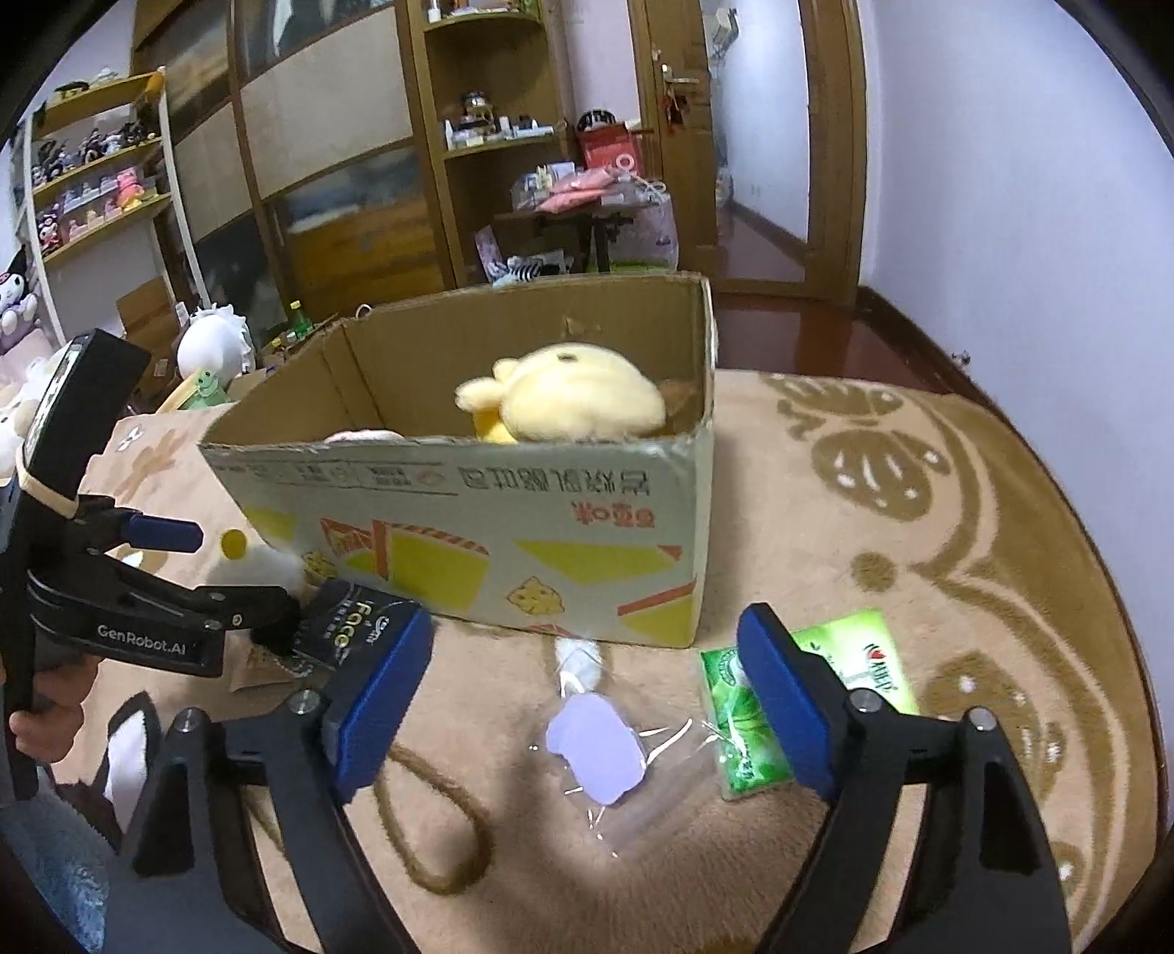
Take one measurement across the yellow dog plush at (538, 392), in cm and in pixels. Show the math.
Real size ≈ 6.7 cm
Endpoints: (455, 395), (659, 390)
Size in the image = sqrt((659 - 455)^2 + (395 - 390)^2) = 204 px
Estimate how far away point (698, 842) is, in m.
0.121
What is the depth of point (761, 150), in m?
1.322
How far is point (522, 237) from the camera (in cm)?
133.0
